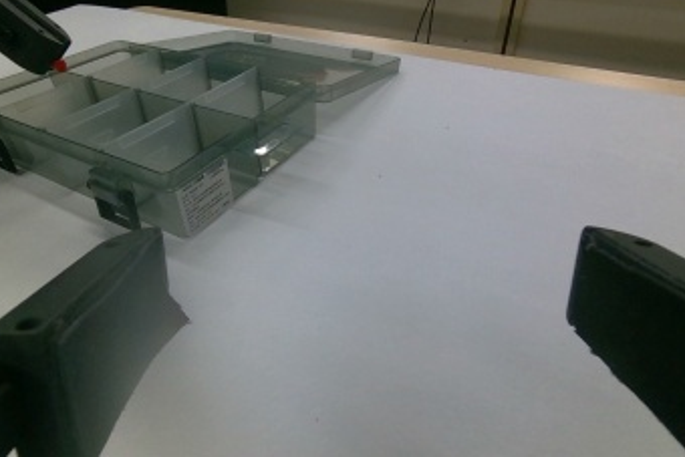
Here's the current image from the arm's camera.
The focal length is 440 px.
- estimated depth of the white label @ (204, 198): 21.9 centimeters
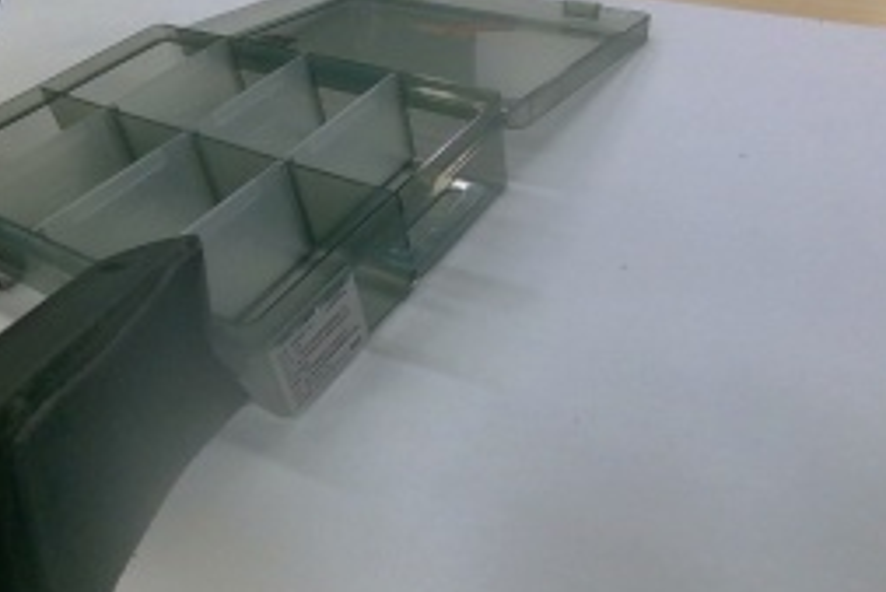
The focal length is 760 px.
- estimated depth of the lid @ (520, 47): 38.1 centimeters
